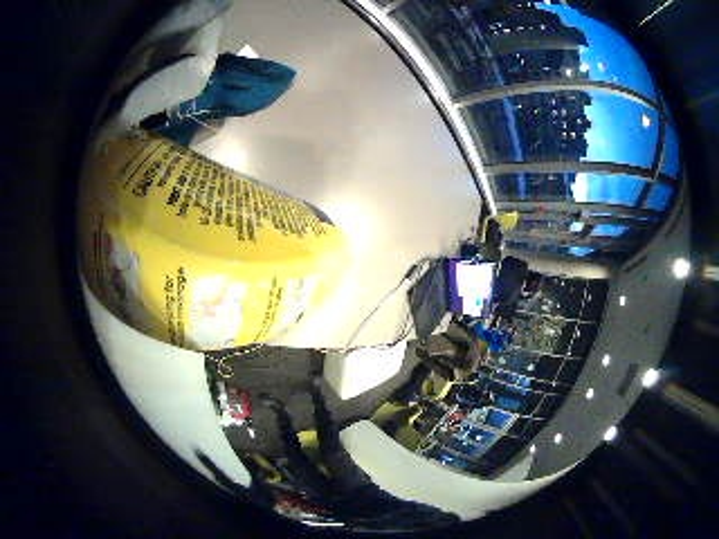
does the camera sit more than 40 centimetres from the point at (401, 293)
Yes.
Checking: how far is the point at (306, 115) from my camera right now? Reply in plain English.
I'd estimate 29.7 centimetres.
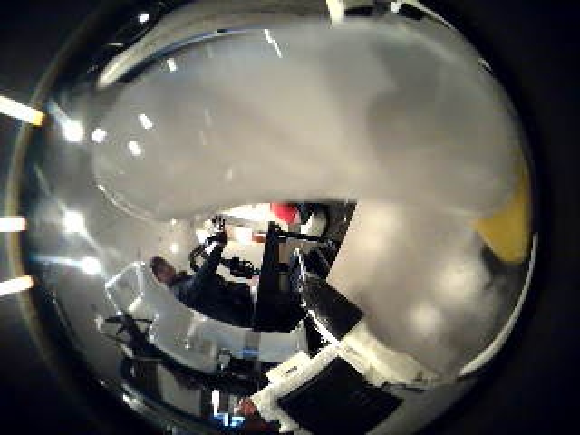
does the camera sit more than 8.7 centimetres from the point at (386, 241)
Yes.
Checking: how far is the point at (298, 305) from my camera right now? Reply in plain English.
I'd estimate 52.7 centimetres.
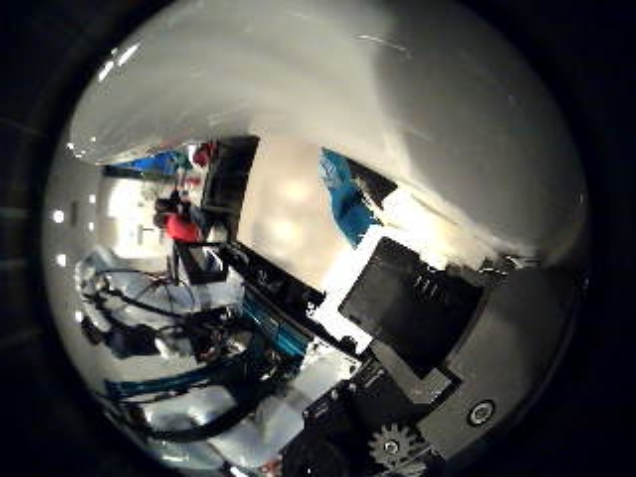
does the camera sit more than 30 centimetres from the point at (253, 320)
Yes.
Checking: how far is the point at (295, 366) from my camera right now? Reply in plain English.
I'd estimate 35.1 centimetres.
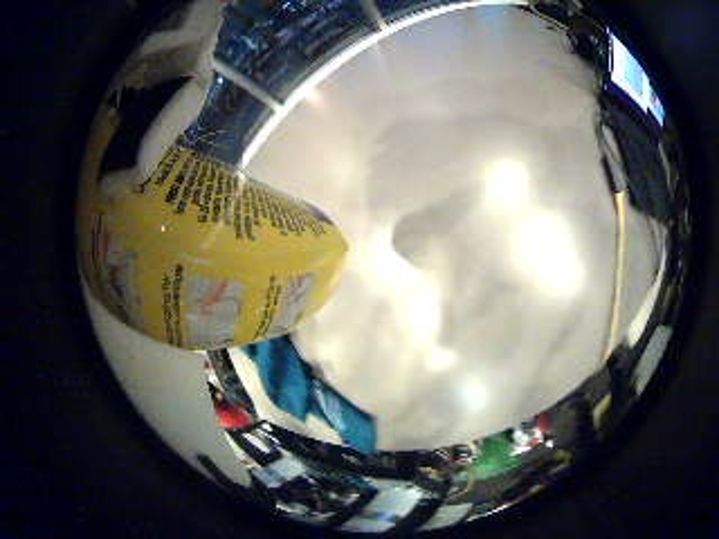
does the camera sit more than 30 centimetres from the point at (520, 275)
No.
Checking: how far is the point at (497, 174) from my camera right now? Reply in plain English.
I'd estimate 20.3 centimetres.
